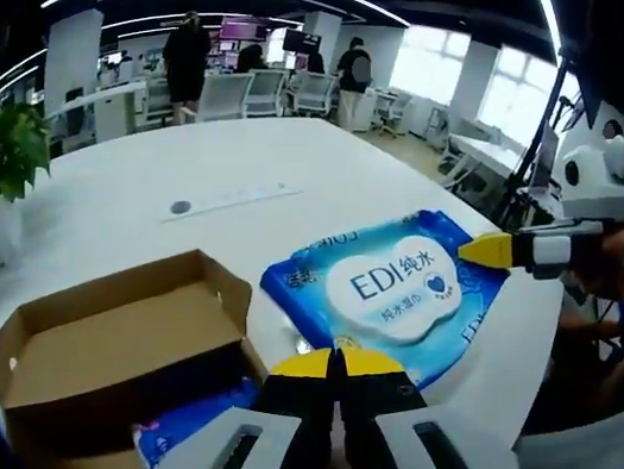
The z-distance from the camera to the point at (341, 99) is 328.3 centimeters.
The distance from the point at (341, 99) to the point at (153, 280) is 369.2 centimeters.
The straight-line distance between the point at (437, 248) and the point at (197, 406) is 23.6 centimeters.
